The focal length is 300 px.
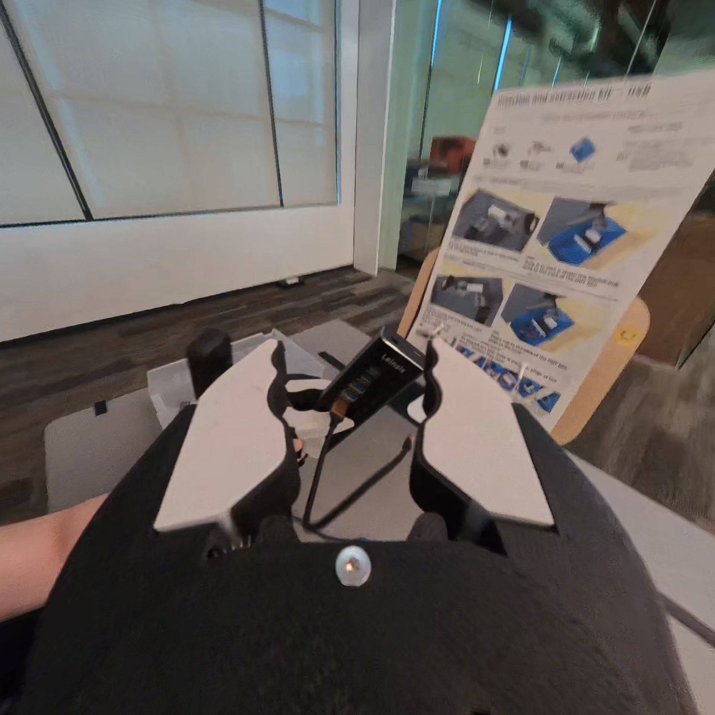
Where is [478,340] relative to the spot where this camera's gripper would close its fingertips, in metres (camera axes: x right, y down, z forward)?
(0.203, -0.022, 0.355)

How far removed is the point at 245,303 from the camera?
9.388ft

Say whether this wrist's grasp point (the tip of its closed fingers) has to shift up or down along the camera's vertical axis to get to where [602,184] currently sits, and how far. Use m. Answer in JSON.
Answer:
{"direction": "up", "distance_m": 0.207}

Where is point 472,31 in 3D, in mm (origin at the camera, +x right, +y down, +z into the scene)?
(1399, -3965, 3652)

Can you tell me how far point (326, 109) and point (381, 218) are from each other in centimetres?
116.8

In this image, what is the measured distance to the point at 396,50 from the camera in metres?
2.830

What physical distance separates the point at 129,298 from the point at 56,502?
8.243 ft

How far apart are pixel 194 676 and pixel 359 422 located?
257 mm

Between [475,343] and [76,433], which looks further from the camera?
[76,433]

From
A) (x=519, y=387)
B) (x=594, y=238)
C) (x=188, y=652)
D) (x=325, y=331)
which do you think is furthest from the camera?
(x=325, y=331)

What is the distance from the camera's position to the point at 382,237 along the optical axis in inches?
147.06

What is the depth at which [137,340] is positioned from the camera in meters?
2.242

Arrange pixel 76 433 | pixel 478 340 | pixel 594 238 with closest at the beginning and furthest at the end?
1. pixel 594 238
2. pixel 478 340
3. pixel 76 433

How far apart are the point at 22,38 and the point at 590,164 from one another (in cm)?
295.9

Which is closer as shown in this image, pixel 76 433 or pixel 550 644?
pixel 550 644

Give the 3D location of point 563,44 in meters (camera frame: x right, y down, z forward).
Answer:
(3.169, -4.826, 4.620)

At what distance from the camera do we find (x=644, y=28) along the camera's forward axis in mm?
3956

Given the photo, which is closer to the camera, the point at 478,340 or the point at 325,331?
the point at 478,340

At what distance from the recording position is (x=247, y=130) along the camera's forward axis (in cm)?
258.0

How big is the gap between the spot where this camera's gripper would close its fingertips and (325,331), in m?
0.810

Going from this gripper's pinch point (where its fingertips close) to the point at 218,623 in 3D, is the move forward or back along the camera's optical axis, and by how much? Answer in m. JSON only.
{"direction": "back", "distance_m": 0.101}

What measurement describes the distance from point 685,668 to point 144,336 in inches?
111.68

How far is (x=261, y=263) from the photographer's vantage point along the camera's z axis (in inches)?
120.85

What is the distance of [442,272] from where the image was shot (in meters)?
0.536

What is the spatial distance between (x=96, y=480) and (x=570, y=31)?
6688 mm

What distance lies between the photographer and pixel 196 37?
213.5 cm

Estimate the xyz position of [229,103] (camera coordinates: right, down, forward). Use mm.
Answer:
(-1030, -2050, 2423)
